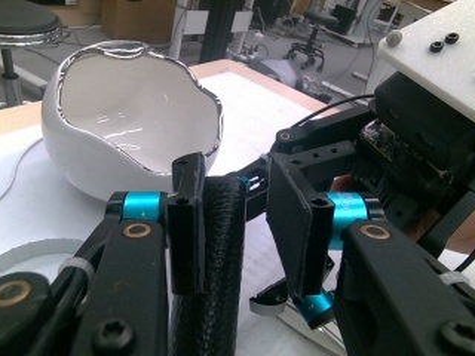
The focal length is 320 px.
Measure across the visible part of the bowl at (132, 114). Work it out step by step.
True size ≈ 13.1 cm
Opposite edges: (42, 120), (221, 120)
Size in the image = 221 - 42 = 179 px
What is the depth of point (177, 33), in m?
2.14
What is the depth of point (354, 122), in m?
0.17
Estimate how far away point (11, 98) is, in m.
1.09
